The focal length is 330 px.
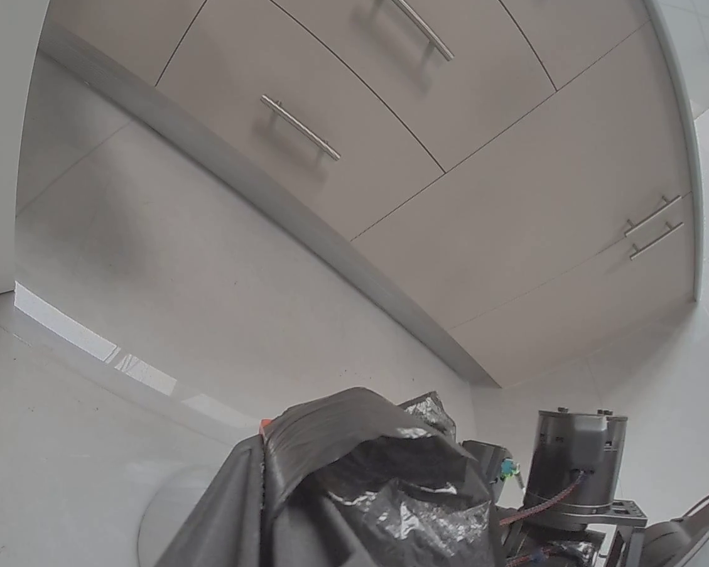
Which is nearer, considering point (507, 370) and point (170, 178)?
point (170, 178)

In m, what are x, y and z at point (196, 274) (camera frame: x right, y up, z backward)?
(-0.239, 0.013, -0.456)

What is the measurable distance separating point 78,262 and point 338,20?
0.47m

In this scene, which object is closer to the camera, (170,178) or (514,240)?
(170,178)

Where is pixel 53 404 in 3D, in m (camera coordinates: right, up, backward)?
(-0.296, -0.131, -0.226)

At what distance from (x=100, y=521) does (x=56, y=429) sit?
0.350ft

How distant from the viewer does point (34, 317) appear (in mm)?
241

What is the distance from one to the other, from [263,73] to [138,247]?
0.32 metres

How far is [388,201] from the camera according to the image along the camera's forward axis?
583 mm

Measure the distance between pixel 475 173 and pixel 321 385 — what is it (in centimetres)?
44.8

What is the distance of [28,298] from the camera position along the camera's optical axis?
0.791 ft

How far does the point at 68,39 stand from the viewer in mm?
348

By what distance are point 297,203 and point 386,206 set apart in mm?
180

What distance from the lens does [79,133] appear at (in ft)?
1.23

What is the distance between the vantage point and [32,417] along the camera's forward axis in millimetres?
202

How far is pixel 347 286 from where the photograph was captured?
31.27 inches

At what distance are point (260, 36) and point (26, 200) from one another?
1.308 ft

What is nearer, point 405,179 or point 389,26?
point 389,26

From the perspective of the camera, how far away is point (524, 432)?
0.94 m

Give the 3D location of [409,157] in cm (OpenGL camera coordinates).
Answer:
(9.5, 20.1, -52.3)

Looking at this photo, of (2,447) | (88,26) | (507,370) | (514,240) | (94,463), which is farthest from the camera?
(507,370)

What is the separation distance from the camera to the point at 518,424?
0.97m

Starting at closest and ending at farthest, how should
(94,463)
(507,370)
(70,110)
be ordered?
(94,463), (70,110), (507,370)
